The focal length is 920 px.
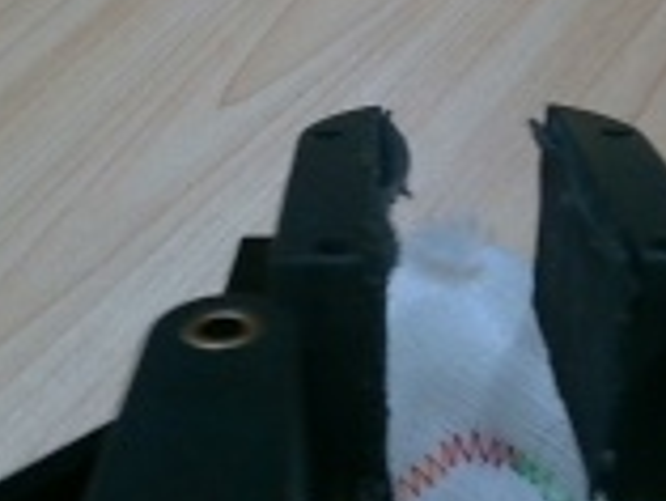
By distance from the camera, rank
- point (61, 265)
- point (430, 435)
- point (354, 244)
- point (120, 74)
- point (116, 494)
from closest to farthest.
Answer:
point (116, 494) < point (354, 244) < point (430, 435) < point (61, 265) < point (120, 74)

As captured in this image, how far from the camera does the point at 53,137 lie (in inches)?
7.46

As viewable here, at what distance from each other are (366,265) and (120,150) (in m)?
0.12

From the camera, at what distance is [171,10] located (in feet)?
0.67

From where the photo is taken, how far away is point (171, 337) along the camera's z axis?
7.9cm

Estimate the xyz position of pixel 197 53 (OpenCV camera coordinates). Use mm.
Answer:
(-28, -42, 196)

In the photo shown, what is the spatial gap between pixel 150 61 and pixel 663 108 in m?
0.11

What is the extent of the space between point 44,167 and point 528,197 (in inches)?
3.73

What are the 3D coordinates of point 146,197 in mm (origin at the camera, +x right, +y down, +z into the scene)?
(-35, -10, 179)

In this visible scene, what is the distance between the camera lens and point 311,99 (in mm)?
186

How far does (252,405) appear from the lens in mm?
70

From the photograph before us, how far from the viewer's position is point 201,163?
181 millimetres

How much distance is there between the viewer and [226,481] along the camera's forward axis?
0.06 m

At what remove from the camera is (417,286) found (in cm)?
15.1

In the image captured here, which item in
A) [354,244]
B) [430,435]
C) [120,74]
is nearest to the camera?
[354,244]

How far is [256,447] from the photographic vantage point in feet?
0.22

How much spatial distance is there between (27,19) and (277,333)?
6.13 inches

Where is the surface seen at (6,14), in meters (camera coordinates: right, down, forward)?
(-0.072, -0.053, 0.209)

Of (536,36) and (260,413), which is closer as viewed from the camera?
(260,413)

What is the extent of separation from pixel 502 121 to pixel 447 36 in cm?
2.5

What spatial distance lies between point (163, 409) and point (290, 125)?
0.12m

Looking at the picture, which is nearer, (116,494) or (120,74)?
(116,494)

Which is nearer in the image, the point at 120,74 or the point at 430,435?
the point at 430,435
